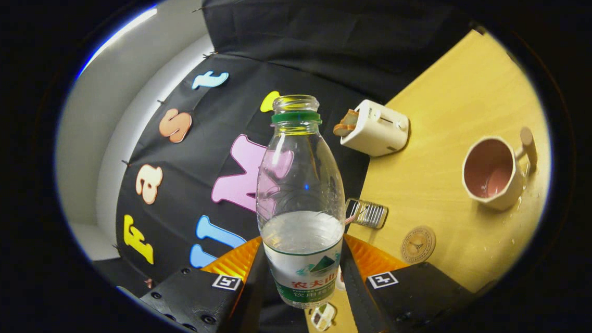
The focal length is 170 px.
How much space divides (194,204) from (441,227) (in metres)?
0.847

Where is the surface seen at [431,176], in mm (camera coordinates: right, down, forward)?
(317, 28, 309)

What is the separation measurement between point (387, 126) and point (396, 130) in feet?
0.117

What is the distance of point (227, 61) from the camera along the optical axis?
38.25 inches

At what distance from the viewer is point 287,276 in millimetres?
106

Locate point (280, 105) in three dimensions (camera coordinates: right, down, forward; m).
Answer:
(-0.010, -0.044, 0.102)

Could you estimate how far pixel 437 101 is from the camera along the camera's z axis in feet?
1.066

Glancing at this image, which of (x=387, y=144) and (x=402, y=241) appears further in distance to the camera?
(x=387, y=144)

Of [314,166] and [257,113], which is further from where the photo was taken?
[257,113]

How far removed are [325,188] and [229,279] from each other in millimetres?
85

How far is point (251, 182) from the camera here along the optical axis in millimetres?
689

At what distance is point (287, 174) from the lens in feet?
0.323

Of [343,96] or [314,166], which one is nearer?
[314,166]

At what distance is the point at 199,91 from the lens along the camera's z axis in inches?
34.19

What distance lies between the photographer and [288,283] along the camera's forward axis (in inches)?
4.24

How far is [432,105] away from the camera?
34.7cm

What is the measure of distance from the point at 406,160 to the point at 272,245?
0.479m
